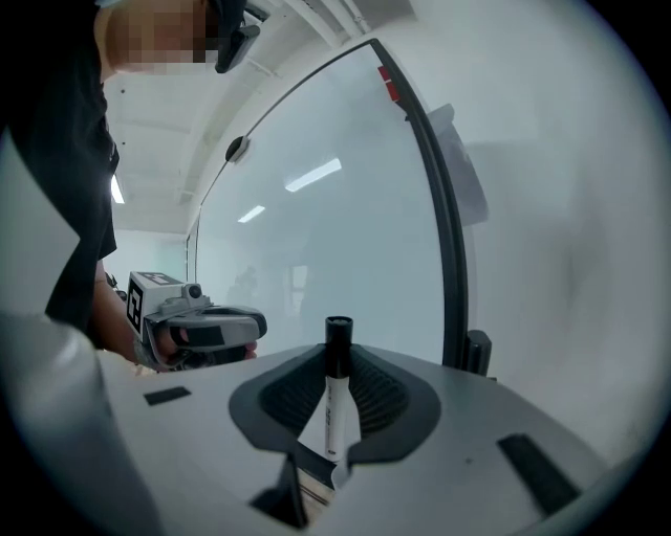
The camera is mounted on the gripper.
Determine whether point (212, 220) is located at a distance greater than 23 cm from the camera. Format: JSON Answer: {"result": true}
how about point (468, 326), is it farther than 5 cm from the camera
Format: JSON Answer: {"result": true}
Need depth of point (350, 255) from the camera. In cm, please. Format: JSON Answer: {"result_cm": 18.6}
